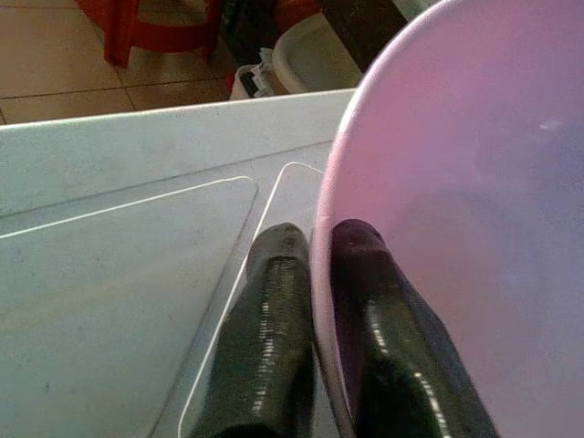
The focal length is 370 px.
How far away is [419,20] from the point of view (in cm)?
7.3

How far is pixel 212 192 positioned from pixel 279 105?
0.052m

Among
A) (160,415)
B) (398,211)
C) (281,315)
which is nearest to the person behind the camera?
(281,315)

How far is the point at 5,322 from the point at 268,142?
9.2cm

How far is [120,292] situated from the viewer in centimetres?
9.1

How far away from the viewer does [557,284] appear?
13.2 centimetres

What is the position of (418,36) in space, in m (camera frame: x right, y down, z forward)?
(0.025, -0.036, 0.074)

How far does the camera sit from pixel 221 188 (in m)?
0.117

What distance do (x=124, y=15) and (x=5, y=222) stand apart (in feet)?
3.268

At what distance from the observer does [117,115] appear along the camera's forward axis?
0.109 metres

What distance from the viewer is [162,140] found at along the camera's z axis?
11.3 cm

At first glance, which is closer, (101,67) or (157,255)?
(157,255)

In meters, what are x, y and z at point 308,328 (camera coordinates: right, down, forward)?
(0.003, 0.019, 0.061)

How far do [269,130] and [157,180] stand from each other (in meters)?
0.048

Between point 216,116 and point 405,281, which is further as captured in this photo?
point 216,116

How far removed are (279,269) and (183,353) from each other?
0.042m

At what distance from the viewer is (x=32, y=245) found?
0.085 metres

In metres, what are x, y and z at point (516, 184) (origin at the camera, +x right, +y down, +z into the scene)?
(0.080, -0.011, 0.129)

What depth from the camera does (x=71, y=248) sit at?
0.089 metres

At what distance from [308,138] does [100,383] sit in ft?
0.343

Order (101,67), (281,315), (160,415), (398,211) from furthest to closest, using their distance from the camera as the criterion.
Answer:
(101,67), (398,211), (160,415), (281,315)

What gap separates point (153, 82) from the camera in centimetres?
98.0
